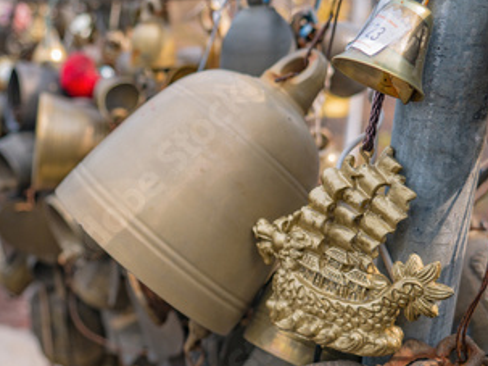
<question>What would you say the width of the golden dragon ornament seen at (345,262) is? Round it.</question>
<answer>8 cm</answer>
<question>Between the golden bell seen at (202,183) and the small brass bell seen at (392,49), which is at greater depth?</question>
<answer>The golden bell</answer>
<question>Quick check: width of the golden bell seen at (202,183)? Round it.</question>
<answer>13 cm</answer>
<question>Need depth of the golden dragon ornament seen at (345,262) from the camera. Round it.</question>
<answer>33 cm</answer>
